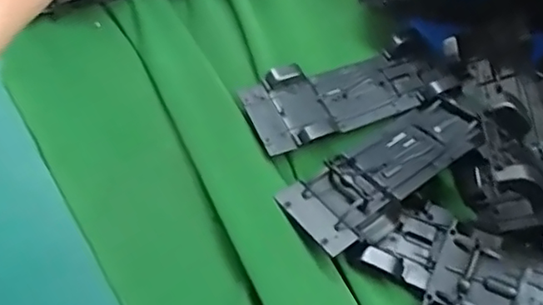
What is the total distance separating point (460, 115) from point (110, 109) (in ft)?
0.99

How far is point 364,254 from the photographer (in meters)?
0.42

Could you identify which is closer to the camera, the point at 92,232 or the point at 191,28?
the point at 92,232

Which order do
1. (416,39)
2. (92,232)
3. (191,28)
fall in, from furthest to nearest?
(191,28), (416,39), (92,232)

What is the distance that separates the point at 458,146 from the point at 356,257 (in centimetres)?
12.3

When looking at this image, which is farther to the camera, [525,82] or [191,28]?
[191,28]

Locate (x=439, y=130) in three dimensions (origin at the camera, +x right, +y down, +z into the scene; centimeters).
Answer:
(14.2, -1.8, 47.1)

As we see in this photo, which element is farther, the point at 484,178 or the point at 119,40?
the point at 119,40

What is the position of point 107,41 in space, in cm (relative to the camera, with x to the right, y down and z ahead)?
(-14.9, -10.3, 54.1)

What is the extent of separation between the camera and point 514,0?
0.54 m

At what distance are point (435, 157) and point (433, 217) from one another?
0.05m

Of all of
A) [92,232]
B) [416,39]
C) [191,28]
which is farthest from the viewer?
[191,28]

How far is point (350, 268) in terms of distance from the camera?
0.43 metres

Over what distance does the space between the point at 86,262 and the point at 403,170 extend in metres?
0.25

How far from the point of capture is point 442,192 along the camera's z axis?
0.49 metres

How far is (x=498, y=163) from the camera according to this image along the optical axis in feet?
1.12

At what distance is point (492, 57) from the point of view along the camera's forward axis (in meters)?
0.51

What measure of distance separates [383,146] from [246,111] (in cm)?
11.9

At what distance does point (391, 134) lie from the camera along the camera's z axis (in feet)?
1.57

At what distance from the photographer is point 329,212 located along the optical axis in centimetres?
43.2

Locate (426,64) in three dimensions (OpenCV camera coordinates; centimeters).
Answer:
(14.9, -8.4, 53.2)

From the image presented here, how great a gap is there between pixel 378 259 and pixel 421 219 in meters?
0.06

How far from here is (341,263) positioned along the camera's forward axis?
429 mm
